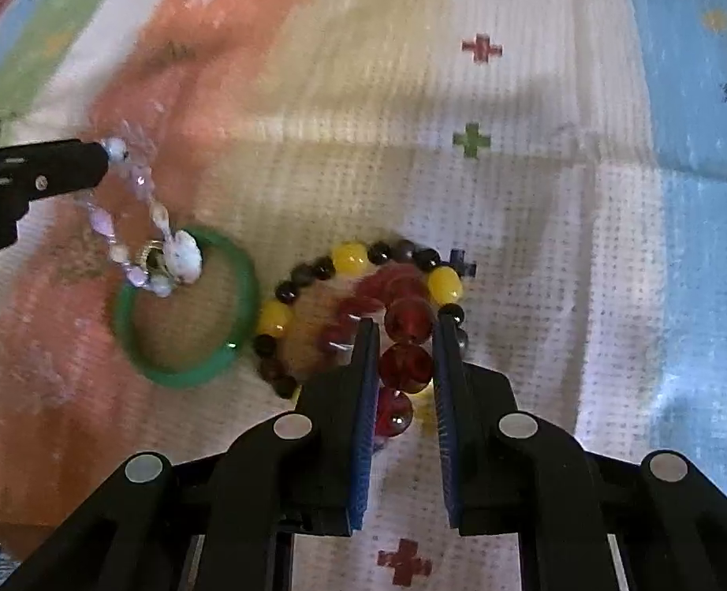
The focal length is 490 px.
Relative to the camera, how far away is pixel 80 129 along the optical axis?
256mm

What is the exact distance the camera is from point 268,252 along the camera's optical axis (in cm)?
20.8

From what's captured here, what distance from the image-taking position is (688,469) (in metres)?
0.063

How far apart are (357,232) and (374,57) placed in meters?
0.097

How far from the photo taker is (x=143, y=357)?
20.7 centimetres

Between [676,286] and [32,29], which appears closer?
[676,286]

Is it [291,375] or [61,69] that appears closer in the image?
[291,375]

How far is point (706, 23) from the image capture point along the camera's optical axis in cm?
19.6

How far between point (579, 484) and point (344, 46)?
0.770 feet

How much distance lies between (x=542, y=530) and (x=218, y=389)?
0.525 ft

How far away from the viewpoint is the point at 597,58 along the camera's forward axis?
20.0 cm

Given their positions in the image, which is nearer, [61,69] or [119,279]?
[119,279]

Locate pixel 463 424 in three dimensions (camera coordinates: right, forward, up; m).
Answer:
(0.017, 0.084, -0.023)

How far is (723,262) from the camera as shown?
162 millimetres

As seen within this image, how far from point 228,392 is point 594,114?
20.2 cm

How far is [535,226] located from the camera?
0.600 feet

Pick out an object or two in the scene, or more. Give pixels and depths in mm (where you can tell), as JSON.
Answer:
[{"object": "green bangle", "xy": [186, 308]}, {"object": "striped cloth", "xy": [691, 83], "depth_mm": 188}, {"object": "pastel bead bracelet", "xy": [139, 217]}, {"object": "yellow-and-dark bead bracelet", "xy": [336, 280]}]

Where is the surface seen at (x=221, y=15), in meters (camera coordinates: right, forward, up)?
(-0.096, 0.264, 0.174)
